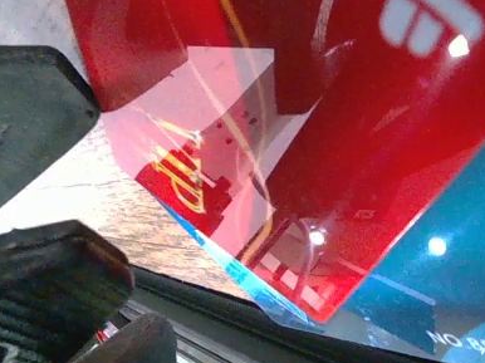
how far left-right is the red card relative to the hand
Answer: Left: 0.2 centimeters.
In the gripper's own coordinates, how far up or down is the red card from its approach axis?
a) up: 6.3 centimeters
b) down: 6.3 centimeters
Answer: a) up: 6.3 centimeters
